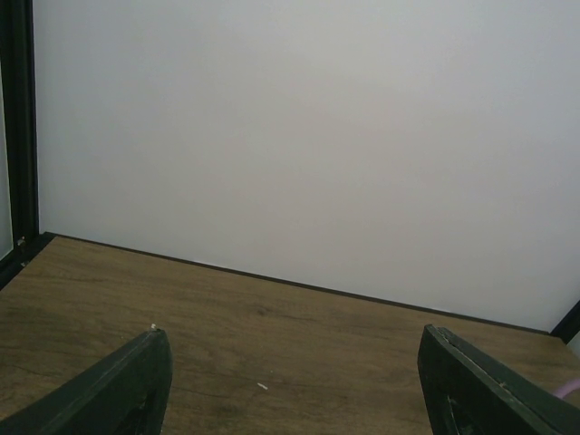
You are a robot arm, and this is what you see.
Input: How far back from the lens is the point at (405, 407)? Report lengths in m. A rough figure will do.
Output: 0.53 meters
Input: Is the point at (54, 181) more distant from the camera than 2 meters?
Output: No
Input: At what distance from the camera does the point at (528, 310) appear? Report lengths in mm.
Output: 842 millimeters
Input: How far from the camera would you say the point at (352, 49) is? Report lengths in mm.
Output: 541 millimeters
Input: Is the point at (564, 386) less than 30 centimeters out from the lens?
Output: No
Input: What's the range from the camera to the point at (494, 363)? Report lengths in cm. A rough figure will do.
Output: 7 centimeters
